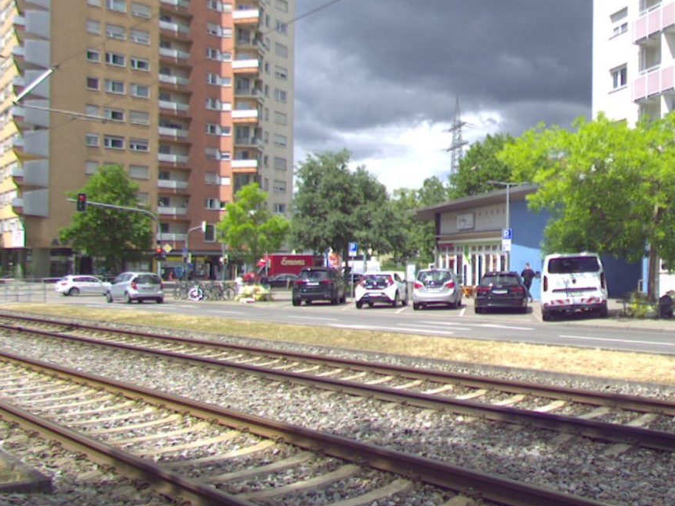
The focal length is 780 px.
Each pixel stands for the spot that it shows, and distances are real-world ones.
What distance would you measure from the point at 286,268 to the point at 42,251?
23.4m

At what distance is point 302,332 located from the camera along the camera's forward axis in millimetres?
17753

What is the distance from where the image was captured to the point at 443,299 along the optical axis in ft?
97.0

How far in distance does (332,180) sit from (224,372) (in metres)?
37.4

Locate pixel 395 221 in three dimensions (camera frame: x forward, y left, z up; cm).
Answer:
(4939, -375, 192)

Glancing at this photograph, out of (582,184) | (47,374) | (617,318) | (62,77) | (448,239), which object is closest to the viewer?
(47,374)

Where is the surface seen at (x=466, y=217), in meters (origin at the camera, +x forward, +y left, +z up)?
(49.75, -8.42, 2.26)

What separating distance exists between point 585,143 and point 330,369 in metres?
10.8

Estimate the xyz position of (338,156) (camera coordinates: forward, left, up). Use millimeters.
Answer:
(49966, -194, 5948)

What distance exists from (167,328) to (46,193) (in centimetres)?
6522

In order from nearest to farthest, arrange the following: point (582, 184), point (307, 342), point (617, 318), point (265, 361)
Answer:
point (265, 361), point (307, 342), point (617, 318), point (582, 184)

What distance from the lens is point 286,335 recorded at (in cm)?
1679

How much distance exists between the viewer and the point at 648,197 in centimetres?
1929

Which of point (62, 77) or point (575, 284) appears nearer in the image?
point (575, 284)

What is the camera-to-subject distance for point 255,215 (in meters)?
41.0

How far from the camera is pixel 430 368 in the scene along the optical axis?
36.8ft

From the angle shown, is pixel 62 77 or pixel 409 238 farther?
pixel 62 77

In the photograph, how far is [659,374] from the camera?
9.29 meters

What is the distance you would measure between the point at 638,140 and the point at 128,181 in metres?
62.2

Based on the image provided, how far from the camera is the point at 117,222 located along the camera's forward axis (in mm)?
75331

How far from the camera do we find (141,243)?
78.6m

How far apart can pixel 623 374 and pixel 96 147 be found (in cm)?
8041

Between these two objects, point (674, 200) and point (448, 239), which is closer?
point (674, 200)
